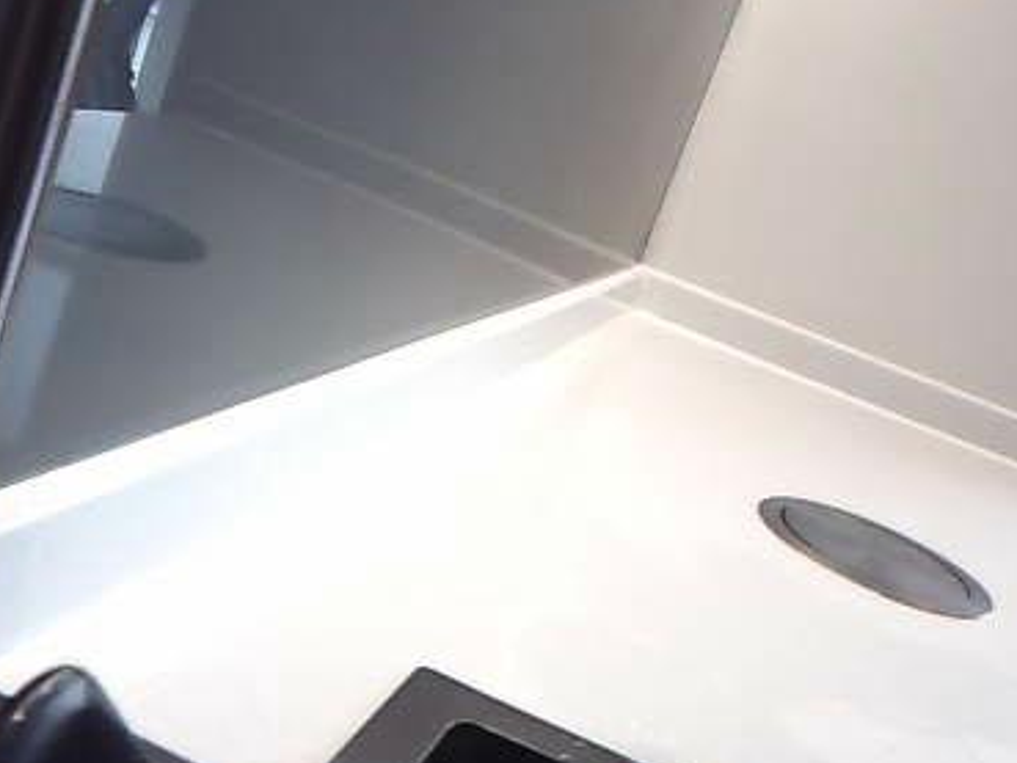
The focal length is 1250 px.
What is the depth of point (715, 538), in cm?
76.4
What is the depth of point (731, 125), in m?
1.33
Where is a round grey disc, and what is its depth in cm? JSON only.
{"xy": [877, 557], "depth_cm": 83.6}
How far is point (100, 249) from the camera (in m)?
0.42
